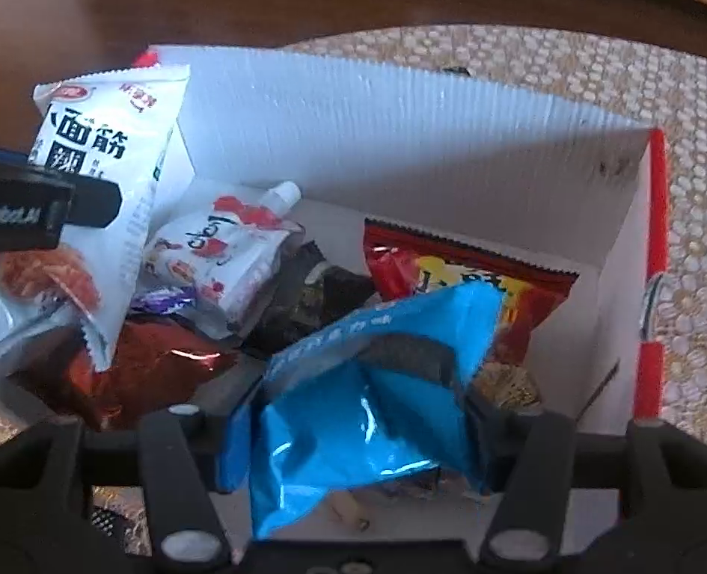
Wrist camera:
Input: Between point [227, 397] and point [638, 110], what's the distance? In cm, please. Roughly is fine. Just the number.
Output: 40
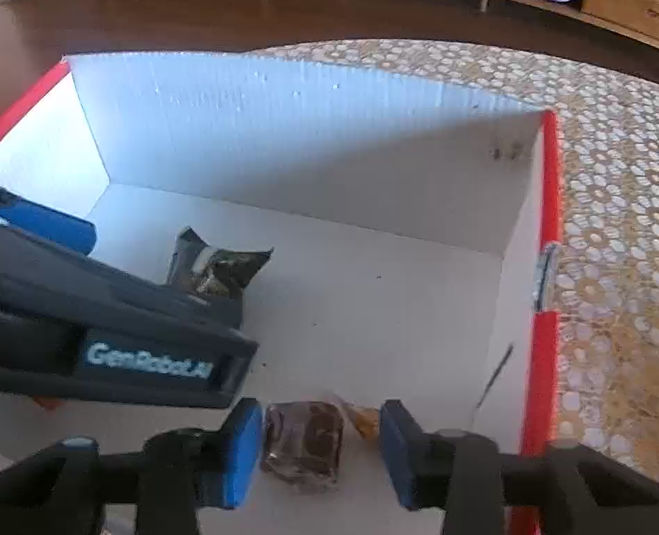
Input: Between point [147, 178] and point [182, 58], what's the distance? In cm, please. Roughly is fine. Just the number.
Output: 11
